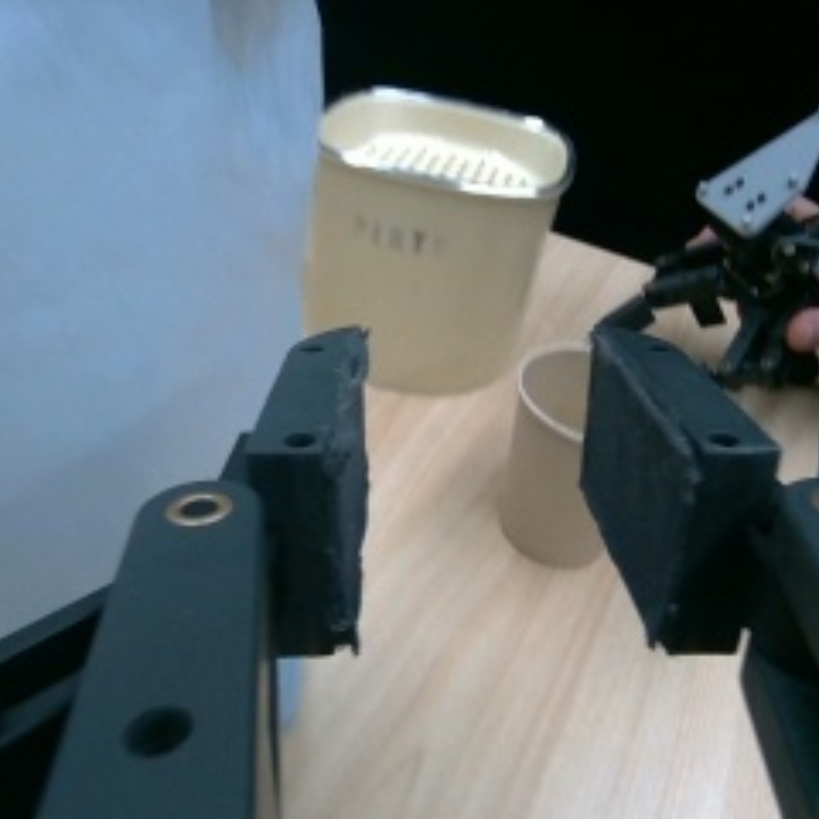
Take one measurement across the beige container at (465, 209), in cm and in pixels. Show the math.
Physical size ≈ 18.1 cm
Opposite edges: (399, 386), (456, 101)
Size in the image = sqrt((456 - 399)^2 + (386 - 101)^2) = 291 px
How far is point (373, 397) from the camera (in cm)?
42.8
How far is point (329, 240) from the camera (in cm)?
38.5
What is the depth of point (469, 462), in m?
0.398
